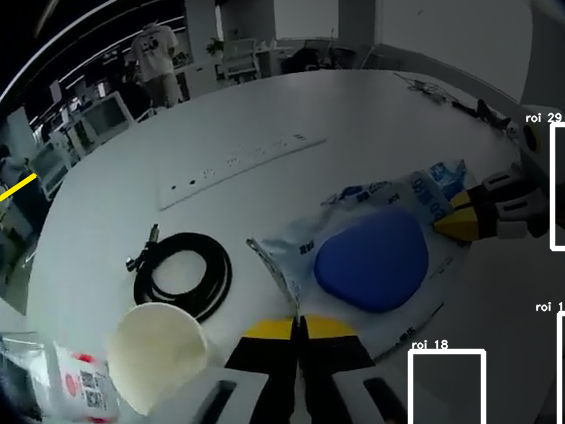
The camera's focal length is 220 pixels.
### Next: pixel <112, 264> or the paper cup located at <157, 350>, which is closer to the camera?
paper cup located at <157, 350>

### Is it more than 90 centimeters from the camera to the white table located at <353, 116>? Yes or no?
no

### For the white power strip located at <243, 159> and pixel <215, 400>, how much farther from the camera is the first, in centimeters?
28.9

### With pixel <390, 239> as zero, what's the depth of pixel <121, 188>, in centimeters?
18.2

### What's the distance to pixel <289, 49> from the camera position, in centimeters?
245.7

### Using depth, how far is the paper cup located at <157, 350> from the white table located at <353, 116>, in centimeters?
51.1

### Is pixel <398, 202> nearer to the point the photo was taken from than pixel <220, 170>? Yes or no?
yes

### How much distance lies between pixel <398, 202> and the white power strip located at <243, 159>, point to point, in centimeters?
24.2

